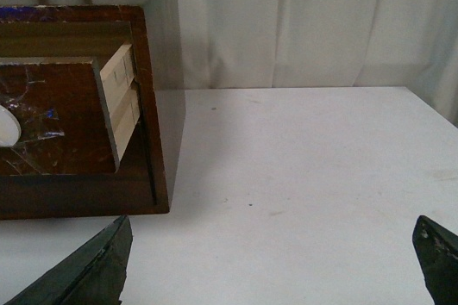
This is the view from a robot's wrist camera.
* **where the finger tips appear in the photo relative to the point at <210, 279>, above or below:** above
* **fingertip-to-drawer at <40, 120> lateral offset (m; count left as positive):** +0.130
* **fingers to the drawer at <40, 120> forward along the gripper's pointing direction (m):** 0.114
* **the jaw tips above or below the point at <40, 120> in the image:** below
